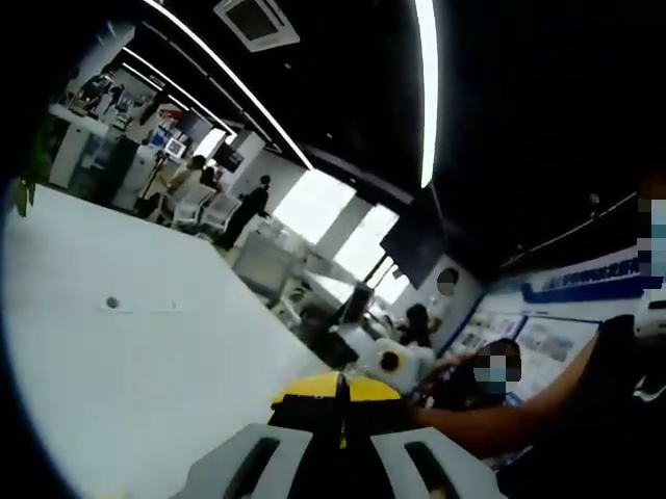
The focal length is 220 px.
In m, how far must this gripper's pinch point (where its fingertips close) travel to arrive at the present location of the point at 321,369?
0.741

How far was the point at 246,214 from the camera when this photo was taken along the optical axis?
326.1 centimetres

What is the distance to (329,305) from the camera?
2283mm

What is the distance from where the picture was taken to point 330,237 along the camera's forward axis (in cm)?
509.3

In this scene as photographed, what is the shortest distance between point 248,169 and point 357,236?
3.945 meters

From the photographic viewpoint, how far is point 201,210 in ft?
7.634

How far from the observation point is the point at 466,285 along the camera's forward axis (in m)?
4.213

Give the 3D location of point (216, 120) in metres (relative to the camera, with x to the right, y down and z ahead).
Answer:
(-3.831, -4.541, 4.629)

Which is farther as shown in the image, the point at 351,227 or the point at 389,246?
the point at 351,227

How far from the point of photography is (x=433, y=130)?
1.568 m

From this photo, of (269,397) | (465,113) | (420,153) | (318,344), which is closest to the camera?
(269,397)

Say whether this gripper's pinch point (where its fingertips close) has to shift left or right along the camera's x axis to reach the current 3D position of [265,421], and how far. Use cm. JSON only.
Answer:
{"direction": "left", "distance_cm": 17.7}

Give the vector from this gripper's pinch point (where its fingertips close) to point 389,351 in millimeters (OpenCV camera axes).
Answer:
(53, 40, 107)

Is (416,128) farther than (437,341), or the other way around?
(437,341)

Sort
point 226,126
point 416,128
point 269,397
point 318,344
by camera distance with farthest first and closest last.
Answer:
point 226,126
point 416,128
point 318,344
point 269,397

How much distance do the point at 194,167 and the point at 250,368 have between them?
2.414 metres

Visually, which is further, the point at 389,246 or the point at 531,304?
the point at 531,304

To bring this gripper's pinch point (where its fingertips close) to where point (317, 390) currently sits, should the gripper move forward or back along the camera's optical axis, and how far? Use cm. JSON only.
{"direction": "back", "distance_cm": 3.8}

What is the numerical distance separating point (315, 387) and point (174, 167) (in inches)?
192.02

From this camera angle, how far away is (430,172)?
2211 millimetres

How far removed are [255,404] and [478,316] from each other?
3.991 m

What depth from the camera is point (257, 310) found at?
87.7 centimetres

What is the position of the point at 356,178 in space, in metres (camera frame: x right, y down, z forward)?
(0.251, -1.935, 4.325)

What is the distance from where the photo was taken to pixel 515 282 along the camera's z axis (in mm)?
2704

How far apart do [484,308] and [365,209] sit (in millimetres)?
3365

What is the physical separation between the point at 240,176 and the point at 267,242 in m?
5.511

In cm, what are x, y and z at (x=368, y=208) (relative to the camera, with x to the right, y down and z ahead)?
(57.5, -146.6, 502.1)
